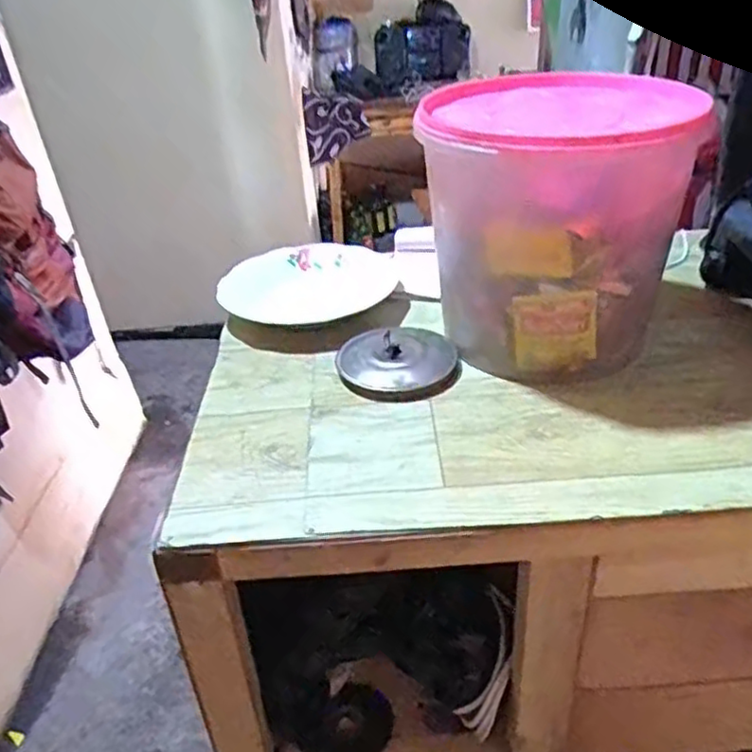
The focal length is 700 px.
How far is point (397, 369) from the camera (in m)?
0.685
